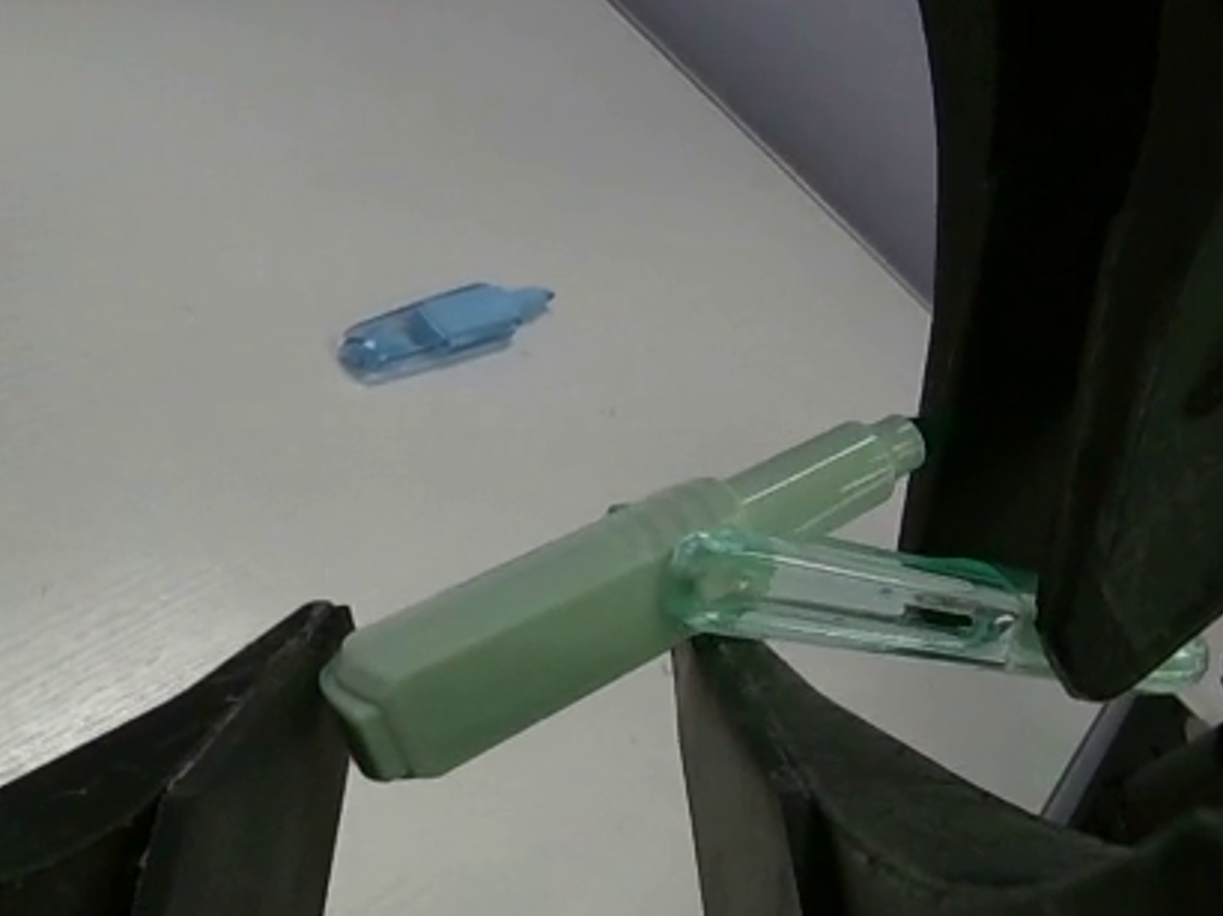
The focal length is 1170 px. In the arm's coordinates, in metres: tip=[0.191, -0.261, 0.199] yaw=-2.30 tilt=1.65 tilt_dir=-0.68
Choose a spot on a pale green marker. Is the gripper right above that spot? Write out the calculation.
Pale green marker: pixel (508, 645)
Spot straight below the gripper: (514, 624)
Offset right in the image: about -0.010 m
Offset up in the image: about -0.021 m
Image right, in the arm's axes = (cos(yaw), sin(yaw)) = (cos(-2.30), sin(-2.30)) = (-0.666, -0.746)
Image up, in the arm's axes = (-sin(yaw), cos(yaw)) = (0.746, -0.666)
Move = offset right * image right + offset up * image up = -0.010 * (-0.666, -0.746) + (-0.021) * (0.746, -0.666) = (-0.009, 0.021) m
New position = tip + move = (0.191, -0.261) + (-0.009, 0.021) = (0.182, -0.240) m
Distance to move = sqrt((-0.009)^2 + 0.021^2) = 0.023 m
Lined up (within 0.02 m)? 0.023 >= 0.02, so no
